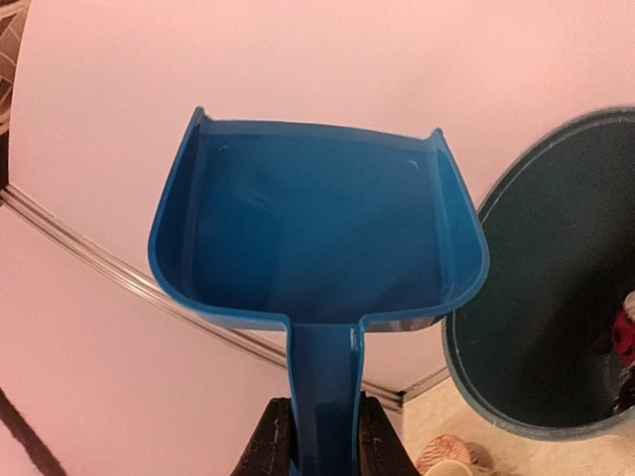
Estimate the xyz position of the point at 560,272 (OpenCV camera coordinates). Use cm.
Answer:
(25.3, 3.5, 30.6)

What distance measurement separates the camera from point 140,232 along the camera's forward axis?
1.749ft

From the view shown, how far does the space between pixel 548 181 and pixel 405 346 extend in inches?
16.46

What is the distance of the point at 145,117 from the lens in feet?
1.357

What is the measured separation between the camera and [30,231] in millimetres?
520

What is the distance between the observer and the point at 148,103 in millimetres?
402

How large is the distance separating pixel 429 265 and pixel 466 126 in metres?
0.307

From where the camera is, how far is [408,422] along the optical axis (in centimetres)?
61.5

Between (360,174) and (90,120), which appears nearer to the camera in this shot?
(360,174)

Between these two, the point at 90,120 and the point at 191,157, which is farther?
the point at 90,120

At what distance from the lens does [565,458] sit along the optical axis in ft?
0.974

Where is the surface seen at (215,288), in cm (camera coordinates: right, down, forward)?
(-3.6, 1.8, 12.0)

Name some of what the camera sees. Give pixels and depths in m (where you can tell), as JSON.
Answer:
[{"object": "blue dustpan", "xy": [317, 228], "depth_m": 0.134}, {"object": "pink scrap", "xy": [623, 332]}]

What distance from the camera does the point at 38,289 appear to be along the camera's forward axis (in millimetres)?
466

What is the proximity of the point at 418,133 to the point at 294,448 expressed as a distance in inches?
14.69

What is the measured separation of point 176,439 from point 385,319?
1.671ft

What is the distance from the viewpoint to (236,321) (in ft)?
0.305

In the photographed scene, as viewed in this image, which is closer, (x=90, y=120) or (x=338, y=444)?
(x=338, y=444)
